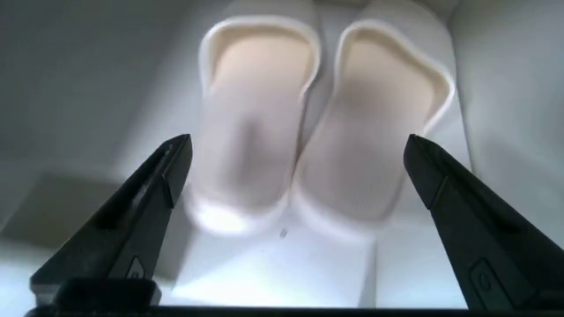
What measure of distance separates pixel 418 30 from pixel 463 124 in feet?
0.272

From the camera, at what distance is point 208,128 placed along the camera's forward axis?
20.2cm

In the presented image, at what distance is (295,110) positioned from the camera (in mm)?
207

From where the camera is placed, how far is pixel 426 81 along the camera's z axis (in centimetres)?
21.2

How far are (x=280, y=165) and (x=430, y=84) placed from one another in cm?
12.7

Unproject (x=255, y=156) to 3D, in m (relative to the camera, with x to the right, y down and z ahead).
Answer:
(-0.017, -0.001, 0.192)

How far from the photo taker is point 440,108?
0.669ft

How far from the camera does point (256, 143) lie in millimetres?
196

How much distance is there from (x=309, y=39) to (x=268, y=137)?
0.081 meters

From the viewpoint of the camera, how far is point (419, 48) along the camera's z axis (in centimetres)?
20.1

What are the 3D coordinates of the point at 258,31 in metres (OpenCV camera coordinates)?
(-0.017, -0.098, 0.223)

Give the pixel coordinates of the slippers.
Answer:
[256, 97]

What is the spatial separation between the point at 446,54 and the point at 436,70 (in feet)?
0.067

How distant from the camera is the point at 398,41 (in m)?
0.204

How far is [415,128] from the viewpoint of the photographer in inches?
7.91
